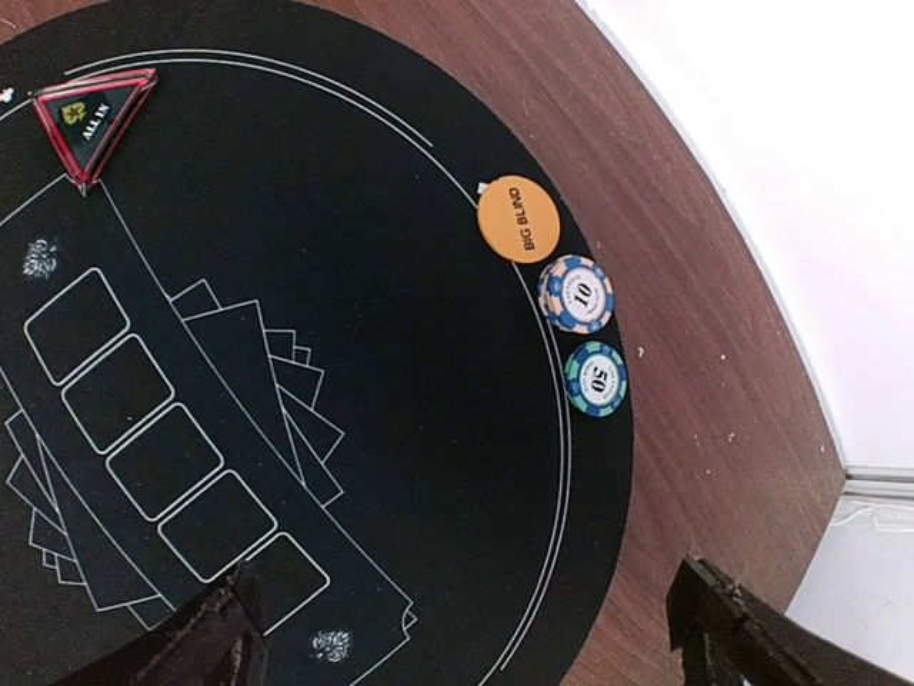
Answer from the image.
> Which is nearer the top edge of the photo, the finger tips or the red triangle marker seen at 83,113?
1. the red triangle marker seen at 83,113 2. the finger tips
1
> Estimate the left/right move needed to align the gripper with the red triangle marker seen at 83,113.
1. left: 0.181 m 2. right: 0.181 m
1
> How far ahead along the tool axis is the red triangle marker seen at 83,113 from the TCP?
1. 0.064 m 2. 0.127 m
2
